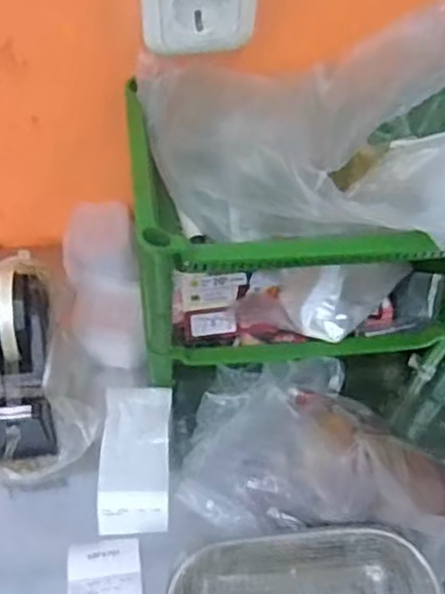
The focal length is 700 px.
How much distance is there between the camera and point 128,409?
63.8 centimetres

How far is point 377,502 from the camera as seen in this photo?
562 mm

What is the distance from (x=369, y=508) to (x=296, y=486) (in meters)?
0.06

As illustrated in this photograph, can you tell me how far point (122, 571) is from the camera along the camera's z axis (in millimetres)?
562

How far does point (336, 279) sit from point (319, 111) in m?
0.17

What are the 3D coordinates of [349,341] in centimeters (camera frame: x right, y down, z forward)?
(11.5, 4.3, 65.8)

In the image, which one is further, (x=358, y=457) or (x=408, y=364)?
(x=408, y=364)

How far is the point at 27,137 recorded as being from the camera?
2.170 feet

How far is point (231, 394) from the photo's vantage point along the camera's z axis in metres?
0.62

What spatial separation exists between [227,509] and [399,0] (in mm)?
430

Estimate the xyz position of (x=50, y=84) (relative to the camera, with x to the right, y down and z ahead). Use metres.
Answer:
(-0.147, -0.177, 0.615)

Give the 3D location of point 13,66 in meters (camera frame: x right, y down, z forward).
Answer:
(-0.172, -0.185, 0.593)

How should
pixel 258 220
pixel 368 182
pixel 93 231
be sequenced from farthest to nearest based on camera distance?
pixel 93 231 → pixel 258 220 → pixel 368 182

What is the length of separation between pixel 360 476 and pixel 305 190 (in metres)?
0.23

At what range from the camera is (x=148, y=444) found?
614 mm

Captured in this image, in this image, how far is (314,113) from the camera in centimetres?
52.6

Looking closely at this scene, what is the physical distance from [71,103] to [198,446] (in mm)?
324

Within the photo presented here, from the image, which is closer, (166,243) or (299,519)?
(166,243)

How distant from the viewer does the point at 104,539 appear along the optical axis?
58.4 centimetres

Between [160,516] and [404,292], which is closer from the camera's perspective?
[160,516]

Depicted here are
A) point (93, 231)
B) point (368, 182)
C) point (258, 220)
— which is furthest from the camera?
point (93, 231)

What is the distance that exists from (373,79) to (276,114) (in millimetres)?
69

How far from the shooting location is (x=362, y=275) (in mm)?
681
